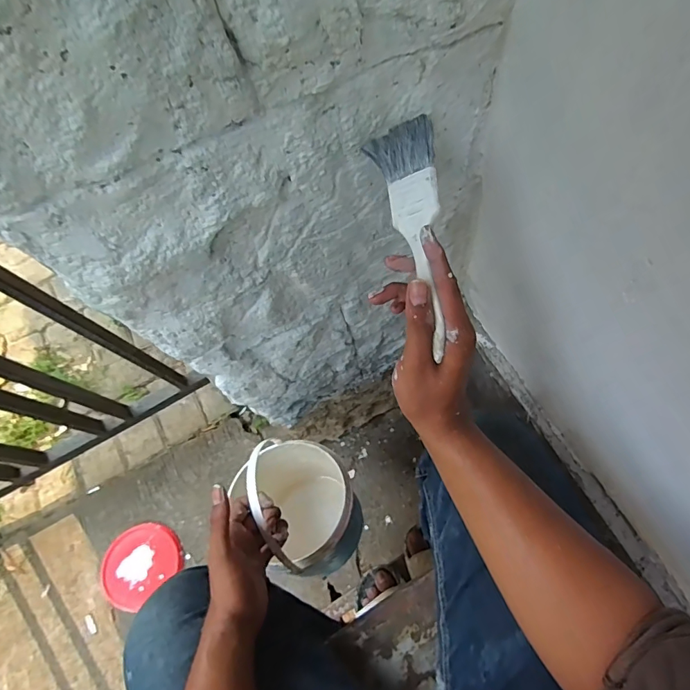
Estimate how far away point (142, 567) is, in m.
1.035
